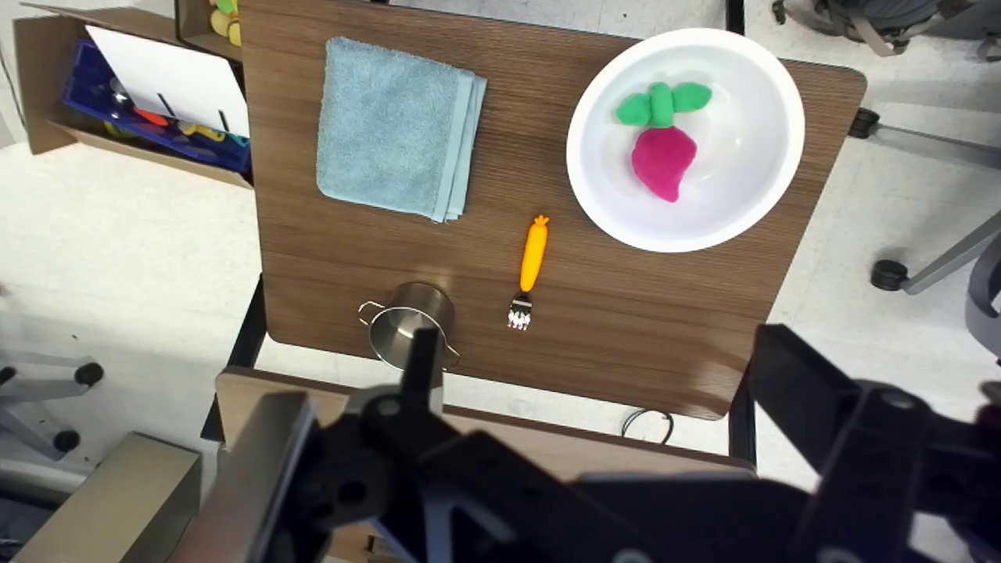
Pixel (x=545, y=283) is 0.0 centimeters above the tabletop.
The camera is 59.9 centimeters above the tabletop.
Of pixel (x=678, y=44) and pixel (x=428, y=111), pixel (x=678, y=44) is higher.
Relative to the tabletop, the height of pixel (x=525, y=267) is 1.5 centimeters.
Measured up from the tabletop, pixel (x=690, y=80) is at 1.8 centimeters.
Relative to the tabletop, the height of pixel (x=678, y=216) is 4.3 centimeters.
